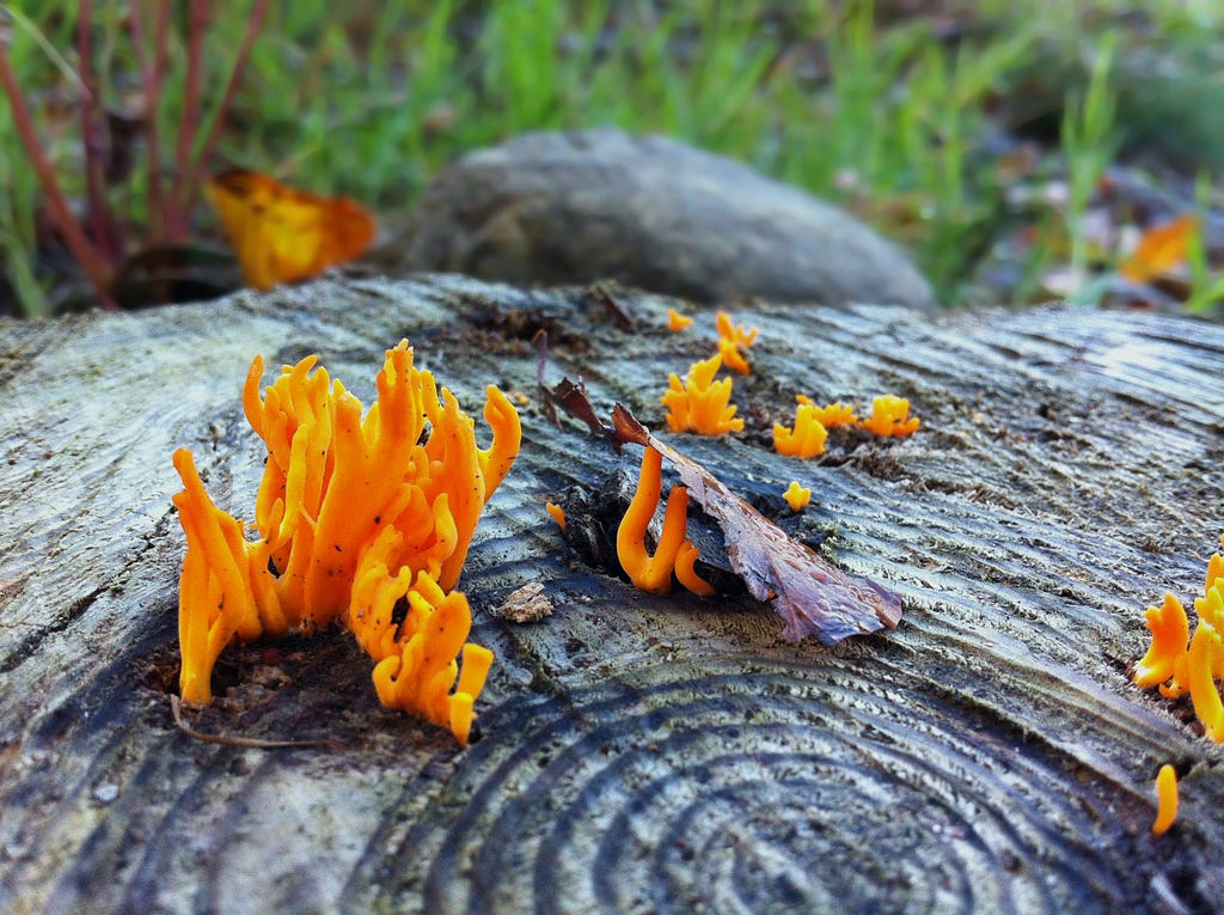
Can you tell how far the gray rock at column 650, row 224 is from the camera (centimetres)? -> 59.8 centimetres
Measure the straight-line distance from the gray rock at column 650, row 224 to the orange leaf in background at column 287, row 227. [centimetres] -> 13.3 centimetres
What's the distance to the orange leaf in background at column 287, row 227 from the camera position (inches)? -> 21.4 inches
